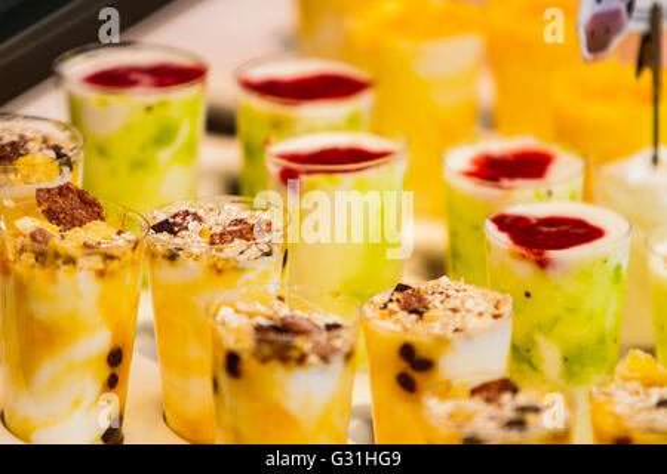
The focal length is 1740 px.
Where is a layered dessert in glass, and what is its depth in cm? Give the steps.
Location: (194, 283)
Opposite edges: (174, 428), (224, 197)
Span in pixels = √((224 - 174)² + (428 - 197)²) = 236 px
Actual span ≈ 11.1 cm
Distance = focal length · actual span / span in pixels = 1740 · 11.1 / 236 = 81.8 cm
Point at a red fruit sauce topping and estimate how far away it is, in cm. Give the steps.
Location: (307, 86)
Opposite edges: (243, 86), (369, 86)
Span in pixels = 369 - 243 = 126 px
Actual span ≈ 8.0 cm
Distance = focal length · actual span / span in pixels = 1740 · 8.0 / 126 = 110.5 cm
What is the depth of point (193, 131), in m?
1.028
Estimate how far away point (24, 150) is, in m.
0.847
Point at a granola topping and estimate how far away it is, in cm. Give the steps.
Location: (439, 308)
Opposite edges: (365, 308), (510, 308)
Span in pixels = 510 - 365 = 145 px
Actual span ≈ 6.6 cm
Distance = focal length · actual span / span in pixels = 1740 · 6.6 / 145 = 79.2 cm
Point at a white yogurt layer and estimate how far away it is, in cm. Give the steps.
Location: (507, 145)
Opposite edges: (445, 163), (583, 165)
Span in pixels = √((583 - 445)² + (165 - 163)²) = 138 px
Actual span ≈ 8.0 cm
Distance = focal length · actual span / span in pixels = 1740 · 8.0 / 138 = 100.9 cm
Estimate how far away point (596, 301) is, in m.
0.892
